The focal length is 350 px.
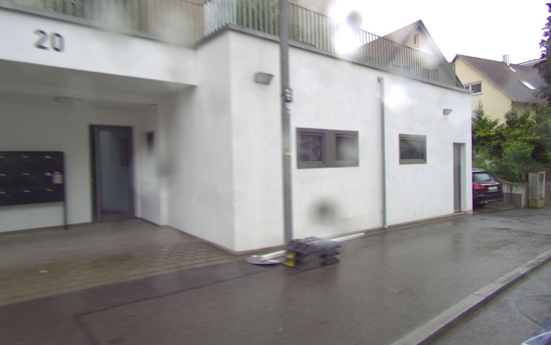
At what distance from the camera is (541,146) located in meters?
15.6

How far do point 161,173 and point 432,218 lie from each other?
7255mm

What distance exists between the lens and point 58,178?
682 centimetres

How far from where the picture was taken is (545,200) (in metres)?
13.6

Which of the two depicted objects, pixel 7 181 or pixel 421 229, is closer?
pixel 7 181

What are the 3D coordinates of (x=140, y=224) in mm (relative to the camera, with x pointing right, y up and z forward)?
(-2921, -1087, 7459)

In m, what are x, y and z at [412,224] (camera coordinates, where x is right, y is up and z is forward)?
(3.40, -1.24, 9.06)

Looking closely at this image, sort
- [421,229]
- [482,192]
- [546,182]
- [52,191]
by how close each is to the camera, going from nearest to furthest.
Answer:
1. [52,191]
2. [421,229]
3. [482,192]
4. [546,182]

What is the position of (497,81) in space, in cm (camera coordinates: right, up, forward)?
(1901, 754, 3174)

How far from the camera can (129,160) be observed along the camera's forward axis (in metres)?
8.17

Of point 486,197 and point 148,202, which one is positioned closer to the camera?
point 148,202

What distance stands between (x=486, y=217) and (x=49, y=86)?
37.4 ft

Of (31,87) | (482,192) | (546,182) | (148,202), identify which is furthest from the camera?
(546,182)

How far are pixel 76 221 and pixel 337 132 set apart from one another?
18.9 feet

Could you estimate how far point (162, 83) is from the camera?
6067 millimetres

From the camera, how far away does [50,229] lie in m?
6.88

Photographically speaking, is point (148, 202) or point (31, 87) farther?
point (148, 202)

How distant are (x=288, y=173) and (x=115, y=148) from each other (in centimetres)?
648

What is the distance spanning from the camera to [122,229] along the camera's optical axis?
275 inches

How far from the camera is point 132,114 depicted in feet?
26.4

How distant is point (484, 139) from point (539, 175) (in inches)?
302

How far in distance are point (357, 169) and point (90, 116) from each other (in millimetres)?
5870

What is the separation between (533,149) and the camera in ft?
47.6
